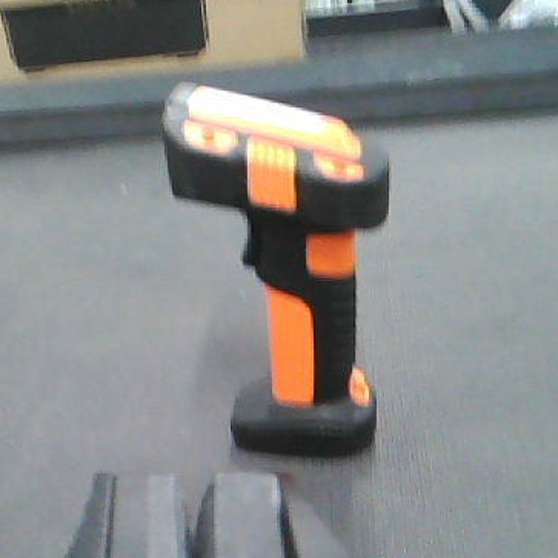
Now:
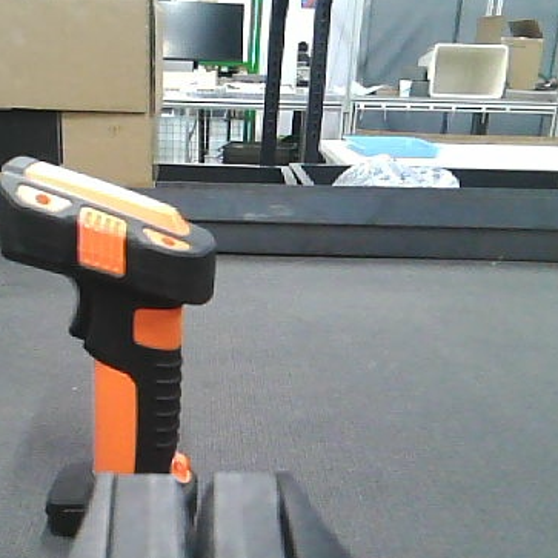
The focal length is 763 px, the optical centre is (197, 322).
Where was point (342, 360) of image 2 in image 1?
[525, 244]
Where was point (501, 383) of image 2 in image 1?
out of view
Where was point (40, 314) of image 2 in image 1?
[202, 213]
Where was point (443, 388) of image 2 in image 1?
out of view
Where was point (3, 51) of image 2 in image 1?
out of view
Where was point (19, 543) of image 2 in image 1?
[209, 459]
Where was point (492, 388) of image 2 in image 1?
out of view
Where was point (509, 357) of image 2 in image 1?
out of view
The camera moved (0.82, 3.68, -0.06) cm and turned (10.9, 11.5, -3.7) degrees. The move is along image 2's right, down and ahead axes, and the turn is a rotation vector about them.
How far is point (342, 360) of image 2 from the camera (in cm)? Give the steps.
Same point in image 1: (525, 244)
Lens distortion: small
With the camera's turn undone = (525, 244) rotated by (-10.9, -11.5, 3.7) degrees = (355, 406)
Disparity in y = 406 − 360 = 46 px
Pixels from centre = 406 − 322 = 84 px
Depth = (focal length × move down − pixels from centre × move ahead) ÷ disparity = (763 × 3.68 − 84 × (-0.06)) ÷ 46 = (2807.84 − (-5.04)) ÷ 46 = 2812.88 ÷ 46 = 61.1 cm
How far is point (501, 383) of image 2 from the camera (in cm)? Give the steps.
Same point in image 1: out of view, so can't triangulate
Estimated depth ≈ 58.3 cm
